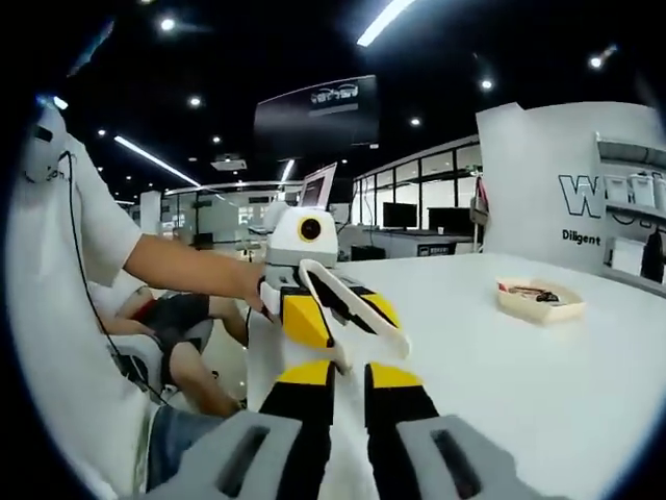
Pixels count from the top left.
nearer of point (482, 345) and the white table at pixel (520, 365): The white table at pixel (520, 365).
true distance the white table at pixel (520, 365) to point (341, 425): 19.8 centimeters.
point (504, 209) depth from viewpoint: 205.6 centimeters.
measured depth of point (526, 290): 34.0 centimeters.
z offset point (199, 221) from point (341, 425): 421.2 centimeters.
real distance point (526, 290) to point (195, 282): 60.2 centimeters.
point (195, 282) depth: 26.9 centimeters.
